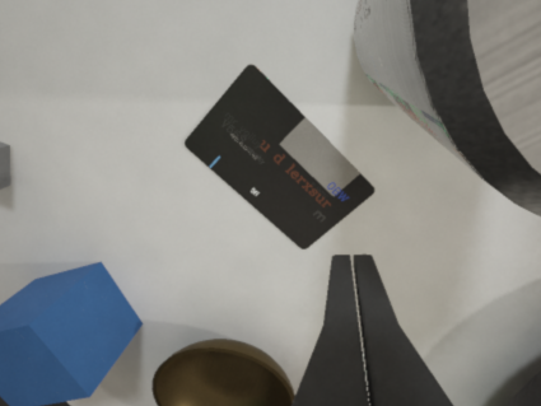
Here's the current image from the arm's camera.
The estimated depth of the surface at column 257, row 182 from the camera is 0.17 meters.
Comparing the surface at column 162, row 385 with the card @ column 278, row 159, the object at greater depth is the surface at column 162, row 385.
The camera is separated from the cube @ column 51, row 337 by 0.18 meters.
The bowl @ column 222, row 385 appears at a camera distance of 0.24 meters.
The surface at column 47, row 241 sits deeper in the scene than the surface at column 315, row 134, by 0.06 meters.
As for the surface at column 59, row 355 and the surface at column 325, row 122, the farther away is the surface at column 59, row 355.
Seen from the camera, the surface at column 517, row 227 lies at a depth of 0.15 meters.
